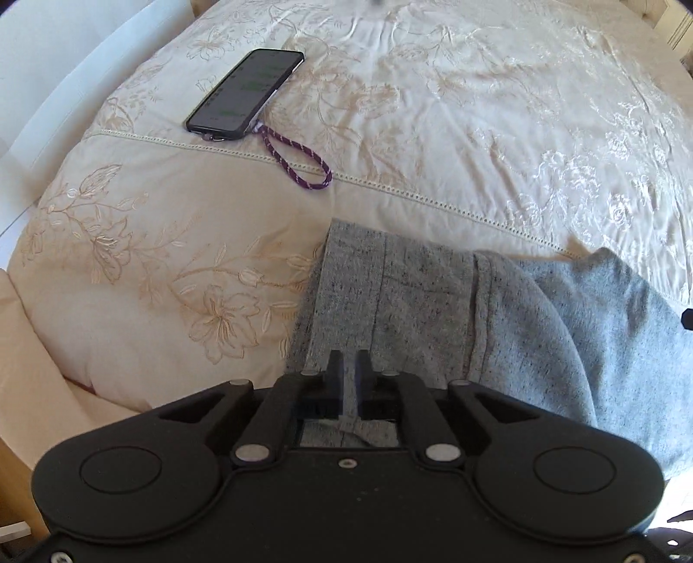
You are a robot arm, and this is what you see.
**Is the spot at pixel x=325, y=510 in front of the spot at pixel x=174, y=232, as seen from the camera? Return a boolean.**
true

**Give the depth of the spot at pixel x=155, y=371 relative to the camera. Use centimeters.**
21 cm

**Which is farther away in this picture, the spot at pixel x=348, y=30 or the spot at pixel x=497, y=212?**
the spot at pixel x=348, y=30

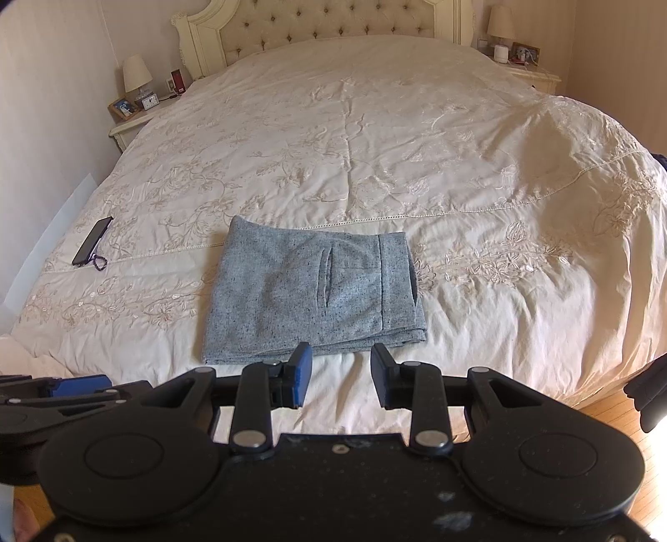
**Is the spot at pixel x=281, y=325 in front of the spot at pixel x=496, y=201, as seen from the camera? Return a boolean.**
true

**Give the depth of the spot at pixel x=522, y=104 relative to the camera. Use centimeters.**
75 cm

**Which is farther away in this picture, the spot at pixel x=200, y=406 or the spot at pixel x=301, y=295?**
the spot at pixel x=301, y=295

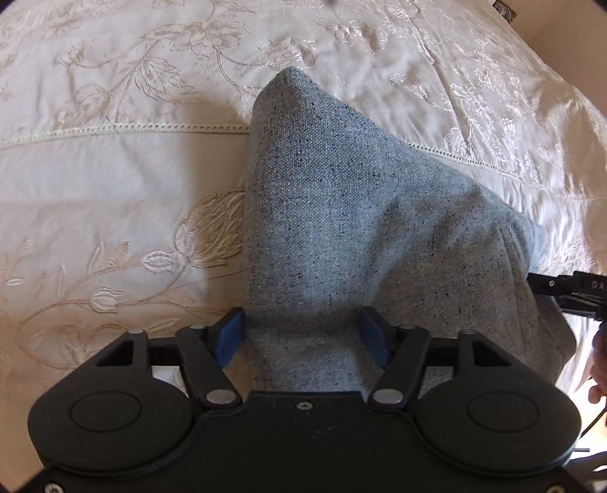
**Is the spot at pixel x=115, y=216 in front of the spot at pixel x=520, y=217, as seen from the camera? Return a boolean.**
true

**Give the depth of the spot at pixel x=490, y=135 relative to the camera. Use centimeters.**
29 cm

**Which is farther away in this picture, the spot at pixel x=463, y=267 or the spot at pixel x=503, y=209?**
the spot at pixel x=503, y=209

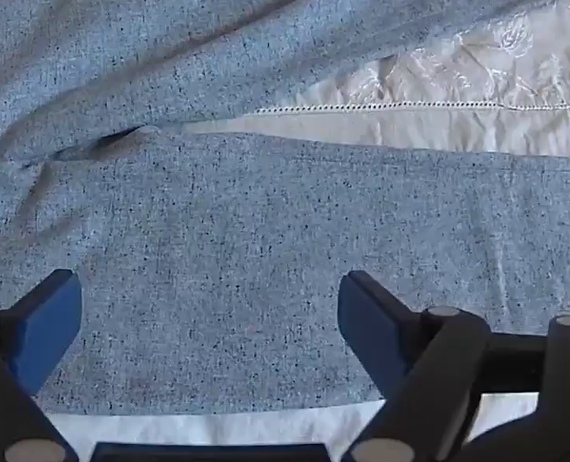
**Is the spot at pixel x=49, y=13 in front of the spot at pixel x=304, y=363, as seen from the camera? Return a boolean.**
false

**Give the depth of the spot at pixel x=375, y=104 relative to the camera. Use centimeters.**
48 cm

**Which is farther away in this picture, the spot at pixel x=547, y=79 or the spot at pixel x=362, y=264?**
the spot at pixel x=547, y=79

